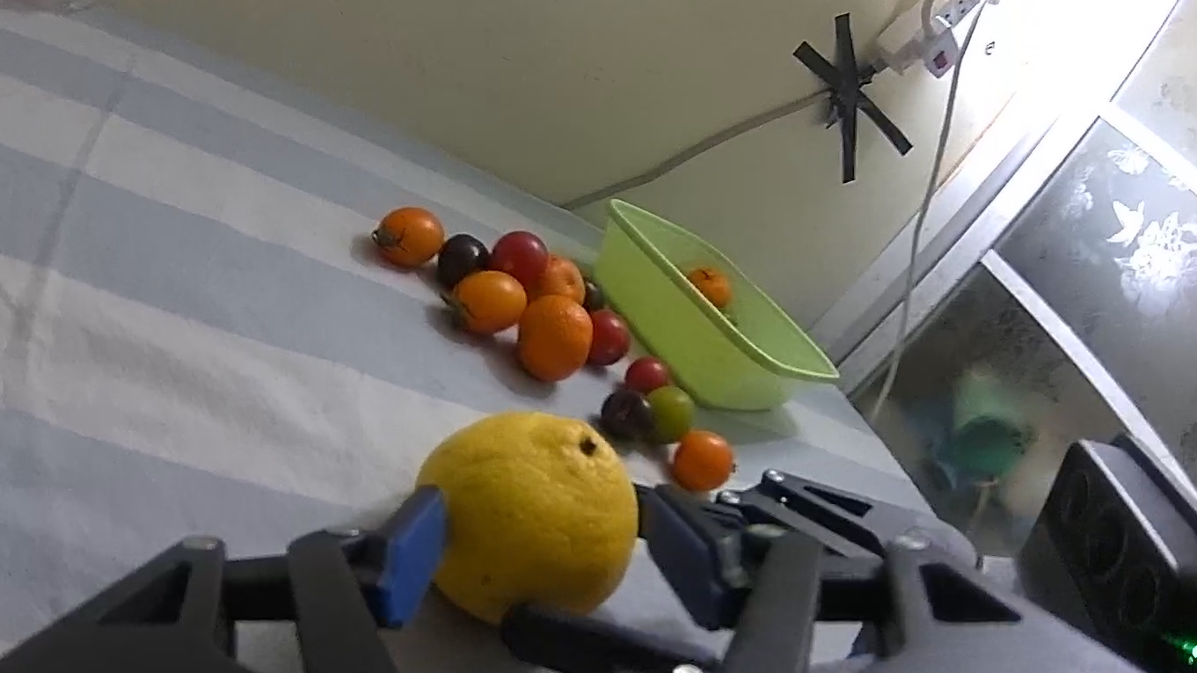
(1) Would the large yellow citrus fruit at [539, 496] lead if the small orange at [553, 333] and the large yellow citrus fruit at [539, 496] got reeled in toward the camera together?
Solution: Yes.
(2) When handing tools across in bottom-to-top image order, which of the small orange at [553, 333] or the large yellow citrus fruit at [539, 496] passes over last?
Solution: The small orange.
